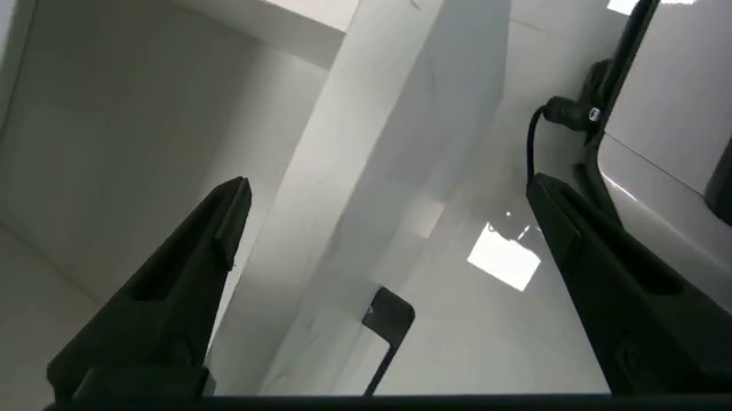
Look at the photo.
* **camera depth of point (461,346):** 59.0 cm
* **range to point (668,25):** 33.3 cm
* **point (475,225) camera depth:** 57.3 cm
* **depth of point (611,95):** 36.9 cm
